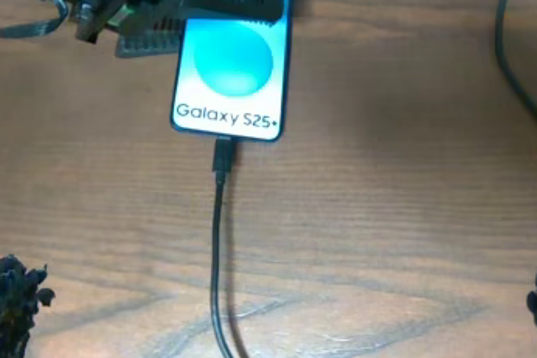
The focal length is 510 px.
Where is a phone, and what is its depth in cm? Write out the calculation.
Pixel: (232, 79)
Opposite edges: (185, 30), (289, 43)
Size in pixels = √((289 − 185)² + (43 − 30)²) = 105 px
Physical size ≈ 7.5 cm
Distance = focal length × physical size ÷ size in pixels = 510 × 7.5 ÷ 105 = 36.4 cm
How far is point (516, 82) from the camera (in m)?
0.331
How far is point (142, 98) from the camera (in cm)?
36.7
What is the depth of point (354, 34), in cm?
36.2
